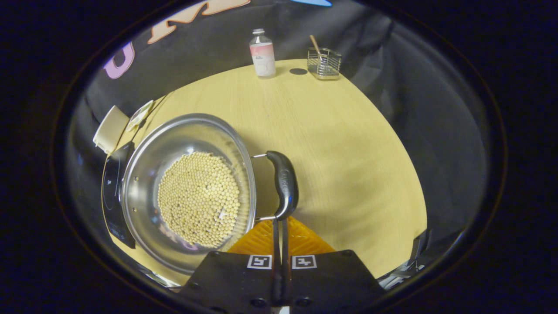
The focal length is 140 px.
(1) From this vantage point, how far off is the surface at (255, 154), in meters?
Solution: The range from the camera to the surface at (255, 154) is 0.232 meters.
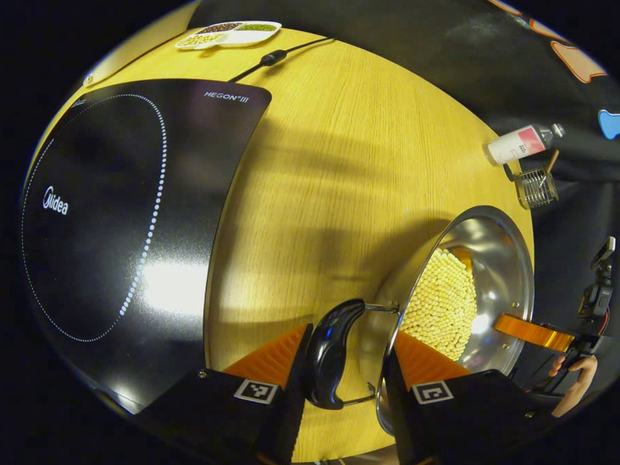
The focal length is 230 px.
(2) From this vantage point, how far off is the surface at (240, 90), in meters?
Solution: The range from the camera to the surface at (240, 90) is 0.121 meters.
